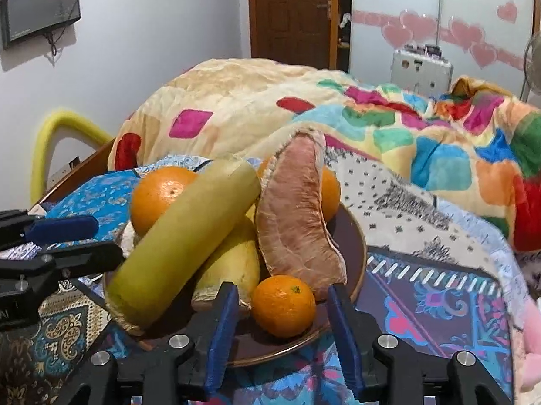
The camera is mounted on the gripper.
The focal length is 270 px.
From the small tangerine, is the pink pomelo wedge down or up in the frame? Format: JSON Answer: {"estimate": "up"}
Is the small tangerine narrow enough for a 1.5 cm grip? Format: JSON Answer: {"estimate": false}
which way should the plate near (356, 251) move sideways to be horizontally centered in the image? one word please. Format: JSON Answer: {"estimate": "left"}
